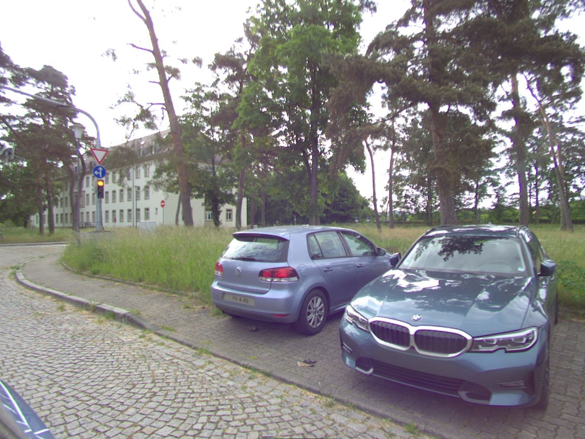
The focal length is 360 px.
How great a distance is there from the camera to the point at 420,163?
5030 cm

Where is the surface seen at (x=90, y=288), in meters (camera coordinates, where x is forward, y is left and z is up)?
(8.62, 4.70, -1.55)

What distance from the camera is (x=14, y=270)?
42.1ft

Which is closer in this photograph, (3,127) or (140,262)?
(140,262)

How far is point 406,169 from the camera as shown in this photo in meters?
54.6

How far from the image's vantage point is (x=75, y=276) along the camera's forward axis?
10787 millimetres

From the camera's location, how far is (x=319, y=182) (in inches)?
997

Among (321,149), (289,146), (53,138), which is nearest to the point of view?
(289,146)

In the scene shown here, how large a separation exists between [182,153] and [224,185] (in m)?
8.85

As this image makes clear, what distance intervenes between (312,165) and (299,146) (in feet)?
5.13

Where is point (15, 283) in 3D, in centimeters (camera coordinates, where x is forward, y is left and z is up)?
(1056, 786, -177)

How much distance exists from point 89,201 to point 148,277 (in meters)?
75.4

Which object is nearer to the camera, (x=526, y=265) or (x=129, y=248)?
(x=526, y=265)

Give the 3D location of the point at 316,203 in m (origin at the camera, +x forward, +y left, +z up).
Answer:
(24.29, -1.61, 1.06)

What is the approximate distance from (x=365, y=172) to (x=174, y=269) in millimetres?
16530

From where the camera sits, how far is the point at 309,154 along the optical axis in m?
26.9

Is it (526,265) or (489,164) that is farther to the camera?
(489,164)

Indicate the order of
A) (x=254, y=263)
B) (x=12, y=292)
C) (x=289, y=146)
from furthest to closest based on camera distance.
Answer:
(x=289, y=146)
(x=12, y=292)
(x=254, y=263)

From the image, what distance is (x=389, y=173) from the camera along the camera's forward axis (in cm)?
5278

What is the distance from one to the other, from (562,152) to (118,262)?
49.3 metres

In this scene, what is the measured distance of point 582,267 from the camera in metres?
5.65

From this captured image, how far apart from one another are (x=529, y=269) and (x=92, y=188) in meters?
81.6

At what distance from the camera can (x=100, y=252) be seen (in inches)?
462
